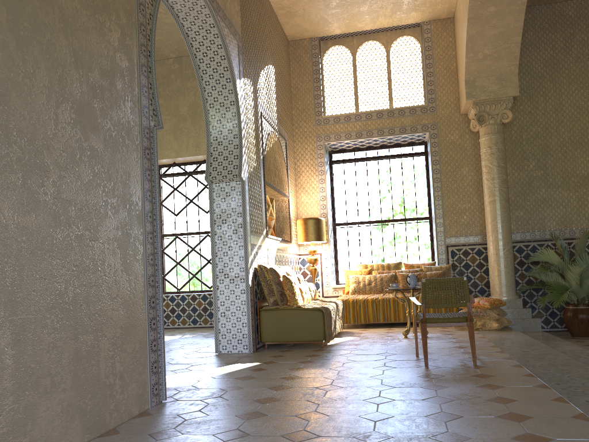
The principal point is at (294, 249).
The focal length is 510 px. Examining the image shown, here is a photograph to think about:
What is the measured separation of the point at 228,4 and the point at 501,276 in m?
8.47

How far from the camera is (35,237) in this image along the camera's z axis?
386cm

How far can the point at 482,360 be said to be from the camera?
23.8 feet

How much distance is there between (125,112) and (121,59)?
0.54 metres

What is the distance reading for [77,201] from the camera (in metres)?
4.40

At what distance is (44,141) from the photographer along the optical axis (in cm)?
402

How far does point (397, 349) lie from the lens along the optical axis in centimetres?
865

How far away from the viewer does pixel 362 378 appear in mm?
6422

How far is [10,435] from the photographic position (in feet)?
11.5

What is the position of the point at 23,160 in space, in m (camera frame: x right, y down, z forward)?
(-2.01, -0.66, 3.79)

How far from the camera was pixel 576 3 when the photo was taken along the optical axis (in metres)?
12.9

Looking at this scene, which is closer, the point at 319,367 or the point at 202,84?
the point at 319,367

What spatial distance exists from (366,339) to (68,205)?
7112 millimetres

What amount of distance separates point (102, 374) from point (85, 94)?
8.32ft

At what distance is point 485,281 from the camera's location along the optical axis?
13068 mm

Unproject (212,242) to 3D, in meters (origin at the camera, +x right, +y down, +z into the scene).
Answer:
(-1.50, -0.14, 9.29)

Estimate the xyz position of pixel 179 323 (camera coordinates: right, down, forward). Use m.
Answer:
(-3.31, 2.14, 14.71)

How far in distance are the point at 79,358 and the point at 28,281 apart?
88 cm

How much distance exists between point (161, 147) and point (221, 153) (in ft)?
21.1

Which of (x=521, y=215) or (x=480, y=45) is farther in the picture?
(x=521, y=215)

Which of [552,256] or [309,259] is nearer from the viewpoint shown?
[552,256]

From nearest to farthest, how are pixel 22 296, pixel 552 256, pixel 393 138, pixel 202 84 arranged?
pixel 22 296 → pixel 202 84 → pixel 552 256 → pixel 393 138

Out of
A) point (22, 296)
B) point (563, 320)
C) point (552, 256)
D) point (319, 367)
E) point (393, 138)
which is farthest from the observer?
point (393, 138)
